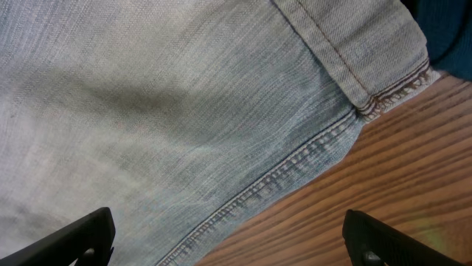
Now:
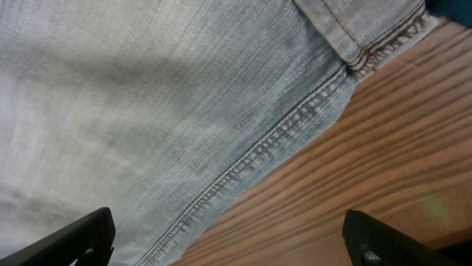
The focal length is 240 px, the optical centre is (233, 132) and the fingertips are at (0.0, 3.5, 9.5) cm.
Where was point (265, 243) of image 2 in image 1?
out of view
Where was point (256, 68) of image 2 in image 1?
[271, 105]
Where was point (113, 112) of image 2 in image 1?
[131, 138]
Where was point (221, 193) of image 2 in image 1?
[226, 219]
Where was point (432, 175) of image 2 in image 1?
[431, 210]
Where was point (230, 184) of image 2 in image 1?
[236, 210]
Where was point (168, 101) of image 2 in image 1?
[185, 131]
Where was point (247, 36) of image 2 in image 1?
[265, 77]
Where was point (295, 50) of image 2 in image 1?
[309, 91]
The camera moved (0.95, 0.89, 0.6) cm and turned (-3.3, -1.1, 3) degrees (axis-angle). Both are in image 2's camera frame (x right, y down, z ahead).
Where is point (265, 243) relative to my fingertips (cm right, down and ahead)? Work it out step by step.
Same point in image 1: out of view, so can't triangulate
Depth ≈ 20.1 cm
Right of the camera = (x - centre x) · depth / focal length = (265 - 233) · 20.1 / 240 = 2.7 cm
Down from the camera = (y - centre y) · depth / focal length = (243 - 132) · 20.1 / 240 = 9.3 cm
Offset = (right, down, depth) - fingertips = (2.7, 9.3, 20.1) - (0.0, 3.5, 9.5) = (2.7, 5.8, 10.6) cm
Would closing now pinch that exact spot? no
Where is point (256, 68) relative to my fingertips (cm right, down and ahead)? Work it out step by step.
Same point in image 1: (271, 105)
Lens distortion: small
Without the rotation = (271, 105) rotated by (3.3, 1.1, -3) degrees = (274, 89)
Shift in y = 89 - 68 = 21 px
Pixels from centre = 89 - 132 = -43 px
Depth = (focal length · move down - pixels from centre · move ahead) / shift = (240 · 0.89 - (-43) · 0.6) / 21 = (213.6 - (-25.8)) / 21 = 239.4 / 21 = 11.4 cm
Right of the camera = (x - centre x) · depth / focal length = (256 - 233) · 11.4 / 240 = 1.1 cm
Down from the camera = (y - centre y) · depth / focal length = (68 - 132) · 11.4 / 240 = -3.0 cm
Offset = (right, down, depth) - fingertips = (1.1, -3.0, 11.4) - (0.0, 3.5, 9.5) = (1.1, -6.5, 1.9) cm
Would closing now pinch that exact spot? no
